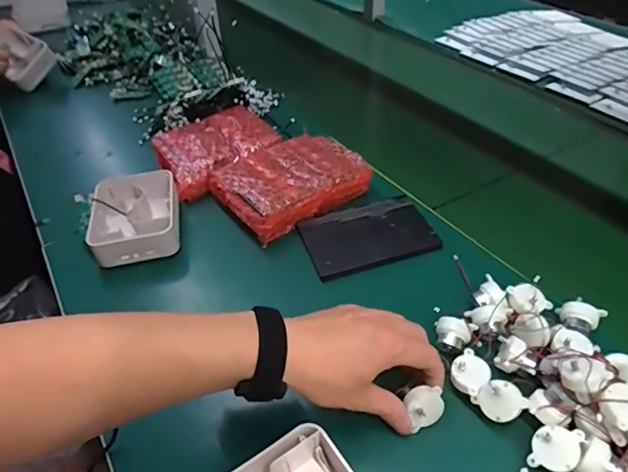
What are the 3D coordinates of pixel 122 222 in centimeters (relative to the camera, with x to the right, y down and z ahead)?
(-25.0, -1.8, 62.4)

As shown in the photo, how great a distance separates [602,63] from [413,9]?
0.41m

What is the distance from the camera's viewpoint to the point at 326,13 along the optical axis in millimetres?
1236

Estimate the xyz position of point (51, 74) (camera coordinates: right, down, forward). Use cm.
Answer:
(-52.1, -32.0, 94.5)

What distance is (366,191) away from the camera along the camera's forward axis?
622mm

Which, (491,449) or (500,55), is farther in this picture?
(500,55)

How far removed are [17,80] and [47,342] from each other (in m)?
0.79

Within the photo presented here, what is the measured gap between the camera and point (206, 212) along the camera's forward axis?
626mm

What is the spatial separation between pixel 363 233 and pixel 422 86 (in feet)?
1.81

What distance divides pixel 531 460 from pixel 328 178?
36.7 cm

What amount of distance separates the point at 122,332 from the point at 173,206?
31.7 cm

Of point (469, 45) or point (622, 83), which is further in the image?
point (469, 45)

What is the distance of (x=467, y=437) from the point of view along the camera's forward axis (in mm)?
388

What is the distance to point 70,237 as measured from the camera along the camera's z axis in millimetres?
596

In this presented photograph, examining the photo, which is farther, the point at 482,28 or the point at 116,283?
the point at 482,28

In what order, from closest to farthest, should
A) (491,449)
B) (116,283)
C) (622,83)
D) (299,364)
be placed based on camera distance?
(299,364) < (491,449) < (116,283) < (622,83)

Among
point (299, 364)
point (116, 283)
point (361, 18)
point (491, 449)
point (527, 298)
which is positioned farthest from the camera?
point (361, 18)

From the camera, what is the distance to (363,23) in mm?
1174

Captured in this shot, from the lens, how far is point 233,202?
591 millimetres

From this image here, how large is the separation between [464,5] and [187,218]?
2.770 ft

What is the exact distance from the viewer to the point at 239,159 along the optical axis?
24.99 inches

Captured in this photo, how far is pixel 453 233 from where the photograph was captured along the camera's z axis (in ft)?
1.82

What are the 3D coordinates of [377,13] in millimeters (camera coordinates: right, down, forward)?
(153, -532, 1137)
